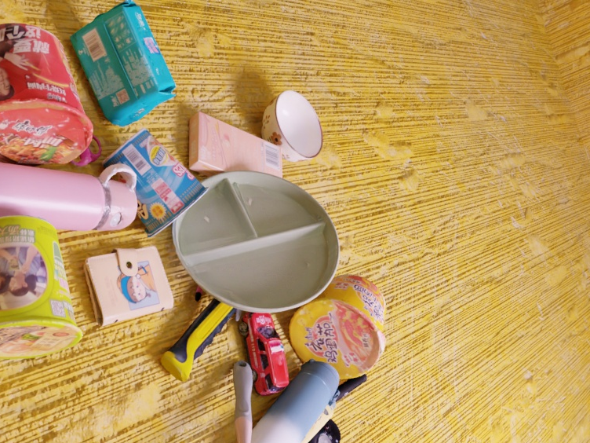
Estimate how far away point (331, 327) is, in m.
1.03
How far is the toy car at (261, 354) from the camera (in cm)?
100.7
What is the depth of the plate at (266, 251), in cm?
97.2
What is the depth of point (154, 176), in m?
0.85
